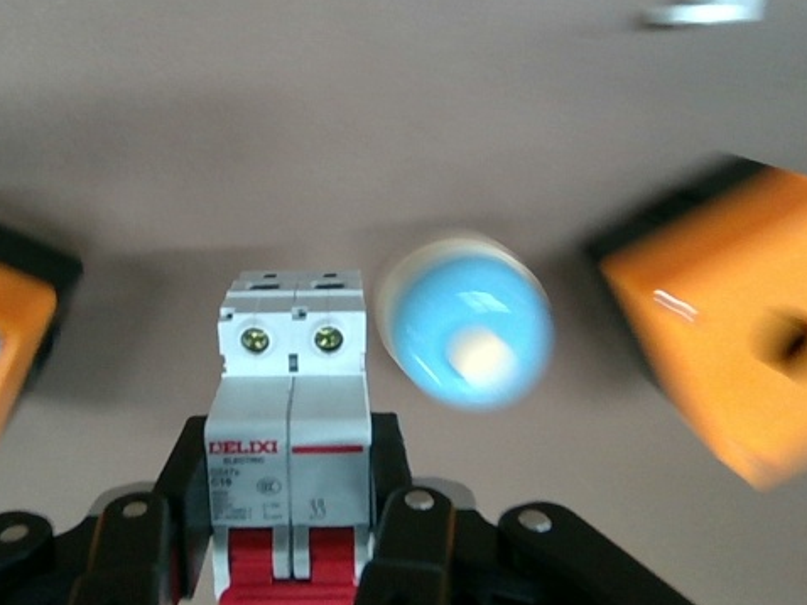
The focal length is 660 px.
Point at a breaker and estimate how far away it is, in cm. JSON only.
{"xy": [287, 436], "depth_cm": 13.9}
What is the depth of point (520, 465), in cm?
29.4
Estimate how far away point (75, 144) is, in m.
0.246
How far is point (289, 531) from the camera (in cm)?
14.1
